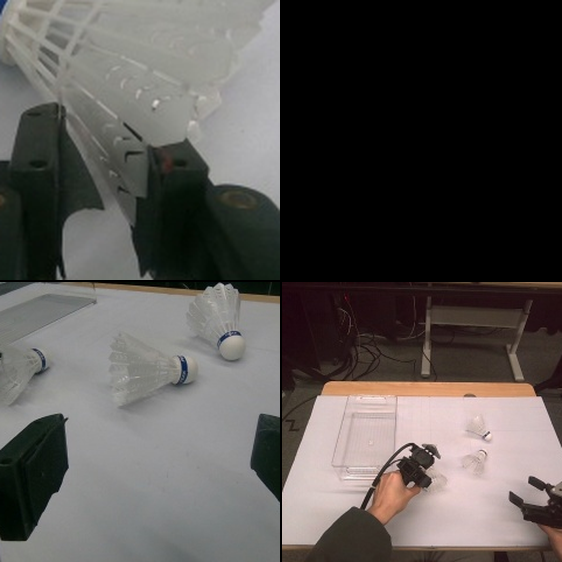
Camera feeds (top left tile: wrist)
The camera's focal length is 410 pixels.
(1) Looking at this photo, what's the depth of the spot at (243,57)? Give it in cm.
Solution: 14.3 cm.
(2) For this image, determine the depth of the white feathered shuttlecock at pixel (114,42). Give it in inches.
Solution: 3.7 in.
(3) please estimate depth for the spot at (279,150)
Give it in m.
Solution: 0.144 m.
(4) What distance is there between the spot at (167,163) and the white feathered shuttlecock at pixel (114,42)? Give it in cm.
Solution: 3.1 cm.
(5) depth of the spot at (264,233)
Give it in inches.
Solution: 2.9 in.
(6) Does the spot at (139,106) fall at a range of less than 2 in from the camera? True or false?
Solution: False.
